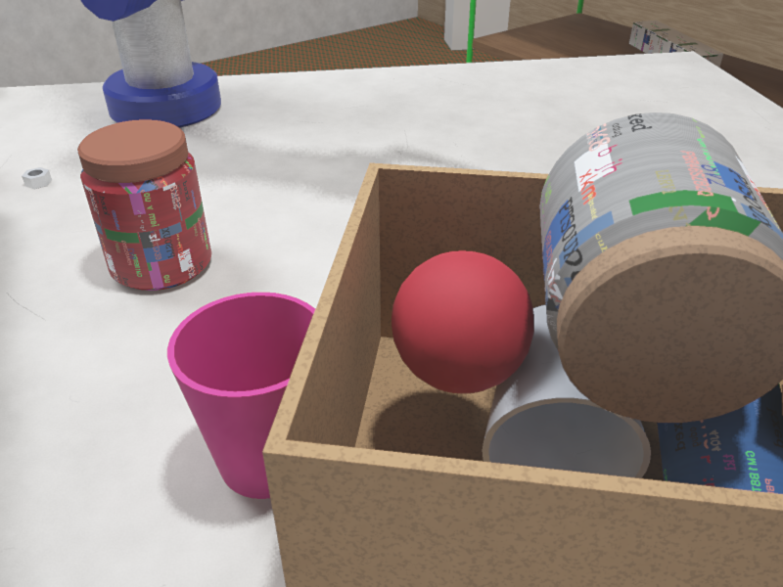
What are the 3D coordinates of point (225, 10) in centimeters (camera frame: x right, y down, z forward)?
(-70.8, -121.0, 295.0)

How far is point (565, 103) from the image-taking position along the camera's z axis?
753 millimetres

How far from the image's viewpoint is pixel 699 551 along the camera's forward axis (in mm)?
211

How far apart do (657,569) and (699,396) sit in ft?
0.222

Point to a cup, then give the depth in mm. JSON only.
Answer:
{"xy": [239, 361], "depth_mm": 354}

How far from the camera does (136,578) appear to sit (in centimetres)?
30.8

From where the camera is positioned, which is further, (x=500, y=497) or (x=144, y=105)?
(x=144, y=105)

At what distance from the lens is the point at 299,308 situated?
1.099ft

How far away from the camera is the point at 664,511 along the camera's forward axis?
203 millimetres

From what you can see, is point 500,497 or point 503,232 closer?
point 500,497

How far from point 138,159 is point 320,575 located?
283 mm

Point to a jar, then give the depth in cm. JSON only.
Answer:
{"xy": [662, 271], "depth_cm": 22.4}

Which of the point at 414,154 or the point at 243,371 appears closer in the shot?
the point at 243,371

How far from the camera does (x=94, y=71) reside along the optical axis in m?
2.754

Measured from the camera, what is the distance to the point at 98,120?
717 millimetres

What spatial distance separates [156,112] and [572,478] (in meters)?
0.604

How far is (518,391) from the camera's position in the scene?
308 mm

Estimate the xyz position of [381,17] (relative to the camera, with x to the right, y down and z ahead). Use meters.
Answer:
(-0.051, -1.375, 3.436)

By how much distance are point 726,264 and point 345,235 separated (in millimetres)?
158
